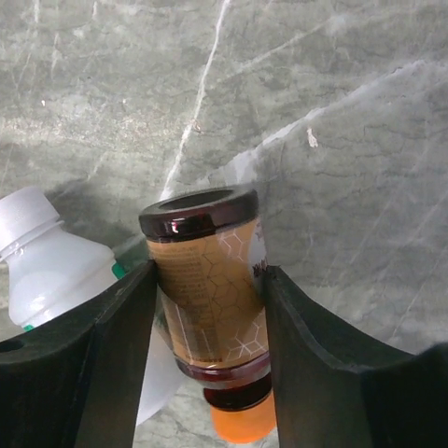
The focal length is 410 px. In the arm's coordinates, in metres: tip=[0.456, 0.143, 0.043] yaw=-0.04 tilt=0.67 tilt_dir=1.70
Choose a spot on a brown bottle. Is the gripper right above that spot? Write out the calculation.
Brown bottle: pixel (199, 226)
Spot straight below the gripper: (209, 273)
Gap right in the picture ≈ -0.001 m
Gap up in the picture ≈ 0.021 m
Picture right, in the arm's axes = (cos(yaw), sin(yaw)) = (cos(-0.04), sin(-0.04)) = (0.999, -0.040)
Picture up, in the arm's axes = (-sin(yaw), cos(yaw)) = (0.040, 0.999)
Move = gap right × picture right + gap up × picture up = -0.001 × (0.999, -0.040) + 0.021 × (0.040, 0.999) = (0.000, 0.021) m
Target = tip + move = (0.456, 0.143) + (0.000, 0.021) = (0.456, 0.164) m
Distance to move = √(0.000² + 0.021²) = 0.021 m
Lined up (within 0.02 m)? 0.021 ≥ 0.02, so no
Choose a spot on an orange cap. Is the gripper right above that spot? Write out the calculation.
Orange cap: pixel (243, 427)
Spot straight below the gripper: (209, 273)
Gap right in the picture ≈ 0.013 m
Gap up in the picture ≈ -0.061 m
Picture right, in the arm's axes = (cos(yaw), sin(yaw)) = (cos(-0.04), sin(-0.04)) = (0.999, -0.040)
Picture up, in the arm's axes = (-sin(yaw), cos(yaw)) = (0.040, 0.999)
Move = gap right × picture right + gap up × picture up = 0.013 × (0.999, -0.040) + (-0.061) × (0.040, 0.999) = (0.011, -0.061) m
Target = tip + move = (0.456, 0.143) + (0.011, -0.061) = (0.467, 0.082) m
Distance to move = √(0.011² + (-0.061)²) = 0.062 m
Lined up (within 0.02 m)? 0.062 ≥ 0.02, so no
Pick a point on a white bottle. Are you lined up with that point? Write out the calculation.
White bottle: pixel (64, 268)
Spot straight below the gripper: (209, 273)
Gap right in the picture ≈ -0.052 m
Gap up in the picture ≈ 0.002 m
Picture right, in the arm's axes = (cos(yaw), sin(yaw)) = (cos(-0.04), sin(-0.04)) = (0.999, -0.040)
Picture up, in the arm's axes = (-sin(yaw), cos(yaw)) = (0.040, 0.999)
Move = gap right × picture right + gap up × picture up = -0.052 × (0.999, -0.040) + 0.002 × (0.040, 0.999) = (-0.052, 0.004) m
Target = tip + move = (0.456, 0.143) + (-0.052, 0.004) = (0.404, 0.147) m
Distance to move = √((-0.052)² + 0.004²) = 0.052 m
Lined up (within 0.02 m)? 0.052 ≥ 0.02, so no
